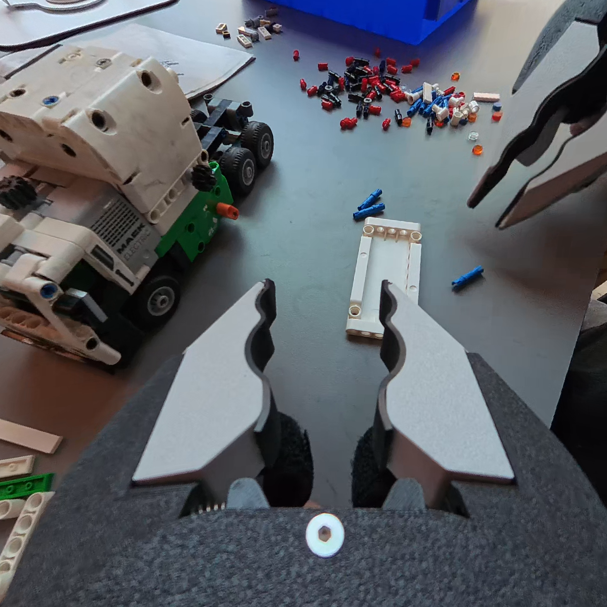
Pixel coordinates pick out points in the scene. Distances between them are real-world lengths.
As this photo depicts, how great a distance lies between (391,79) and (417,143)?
0.321 feet

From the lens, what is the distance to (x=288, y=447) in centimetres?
14.9

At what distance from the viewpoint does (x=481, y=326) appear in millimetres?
176

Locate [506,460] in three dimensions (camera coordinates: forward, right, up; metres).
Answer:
(0.059, 0.042, -0.033)

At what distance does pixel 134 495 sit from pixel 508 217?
214mm

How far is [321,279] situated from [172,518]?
160 mm

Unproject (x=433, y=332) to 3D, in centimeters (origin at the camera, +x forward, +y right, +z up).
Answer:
(9.9, 4.4, -1.0)

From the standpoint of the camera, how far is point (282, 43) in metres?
0.372

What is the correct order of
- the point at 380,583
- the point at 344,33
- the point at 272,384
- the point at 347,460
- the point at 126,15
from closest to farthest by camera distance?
1. the point at 380,583
2. the point at 347,460
3. the point at 272,384
4. the point at 344,33
5. the point at 126,15

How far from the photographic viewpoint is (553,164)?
161 mm

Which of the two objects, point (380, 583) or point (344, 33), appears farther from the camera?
point (344, 33)

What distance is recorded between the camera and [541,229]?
0.209 meters

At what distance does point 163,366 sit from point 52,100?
4.79 inches

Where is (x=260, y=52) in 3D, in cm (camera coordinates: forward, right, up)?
(36.3, -4.4, 27.4)

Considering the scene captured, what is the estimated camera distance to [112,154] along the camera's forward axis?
136 mm

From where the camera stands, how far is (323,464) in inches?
5.77

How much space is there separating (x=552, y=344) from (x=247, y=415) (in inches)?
7.17

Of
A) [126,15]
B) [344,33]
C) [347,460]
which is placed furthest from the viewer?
[126,15]

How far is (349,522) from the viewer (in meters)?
0.049

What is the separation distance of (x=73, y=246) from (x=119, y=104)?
6.2 centimetres

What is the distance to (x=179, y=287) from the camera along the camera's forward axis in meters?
0.206

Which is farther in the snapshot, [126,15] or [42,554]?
[126,15]

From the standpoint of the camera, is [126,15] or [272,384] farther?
[126,15]
